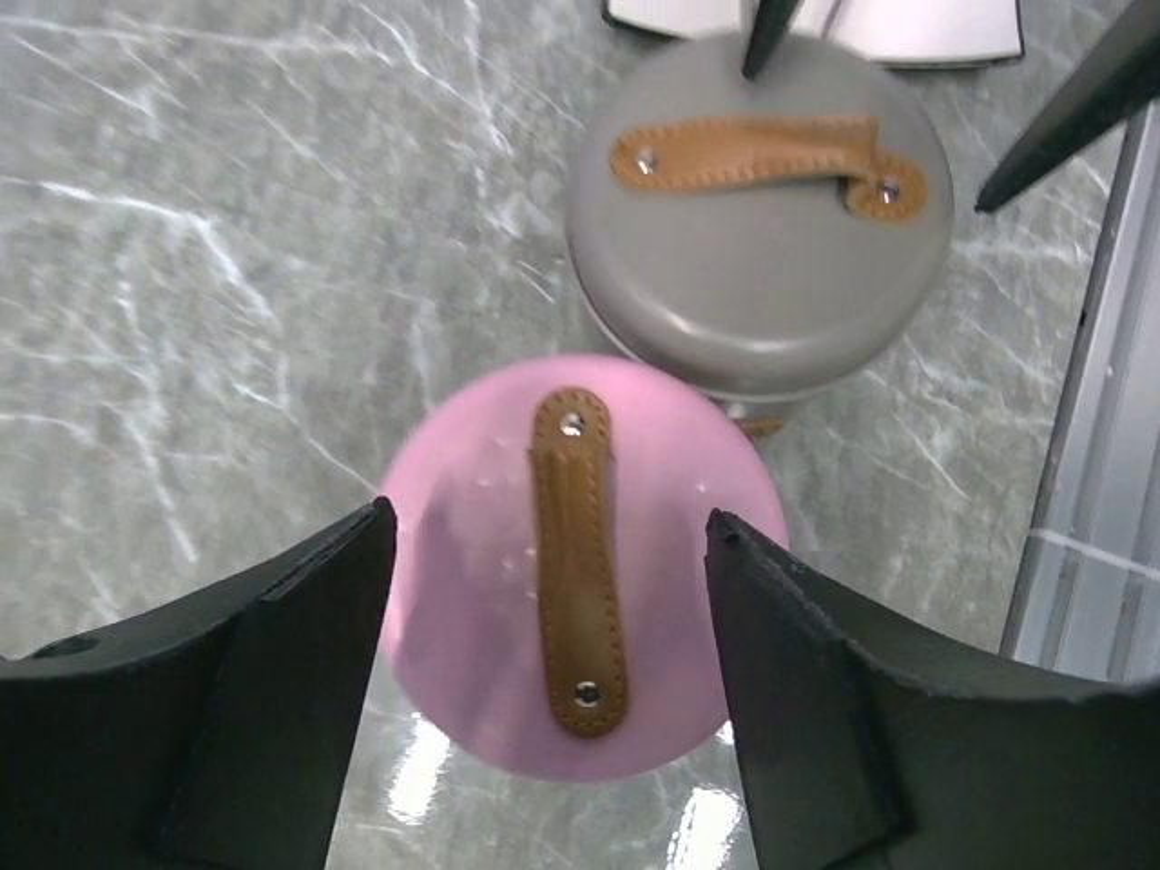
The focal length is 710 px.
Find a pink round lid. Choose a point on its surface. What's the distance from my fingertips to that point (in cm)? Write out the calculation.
Where the fingertips would meet: at (549, 524), depth ≈ 14.9 cm
Pink round lid: at (464, 647), depth ≈ 16.7 cm
Ahead = object depth - fingertip depth = 16.7 - 14.9 = 1.8 cm
Right of the fingertips ≈ -2.1 cm
Down from the fingertips ≈ 3.1 cm
Total distance = √(ahead² + right² + down²) = √(1.8² + (-2.1)² + 3.1²) = 4.2 cm
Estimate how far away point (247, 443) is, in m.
0.347
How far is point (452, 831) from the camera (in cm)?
30.8
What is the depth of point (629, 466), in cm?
17.3
